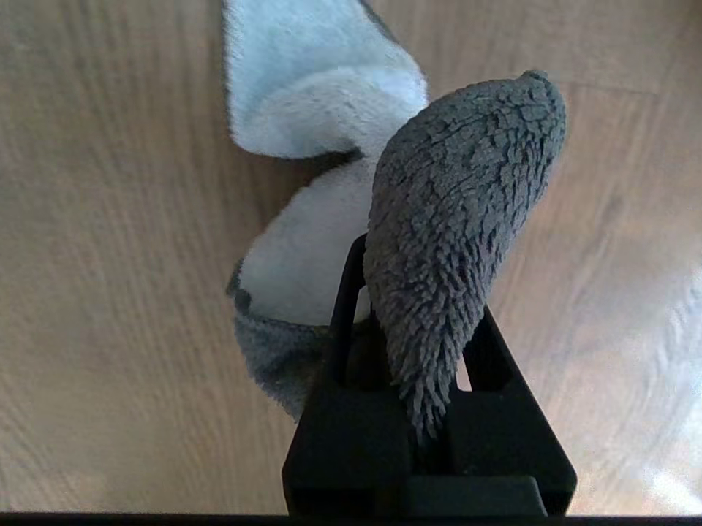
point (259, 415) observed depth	28.6 cm
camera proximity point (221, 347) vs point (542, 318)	Point (221, 347)
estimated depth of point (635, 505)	56.4 cm
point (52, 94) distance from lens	18.2 cm
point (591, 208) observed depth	32.7 cm
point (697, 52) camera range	31.1 cm
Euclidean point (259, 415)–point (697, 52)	37.0 cm
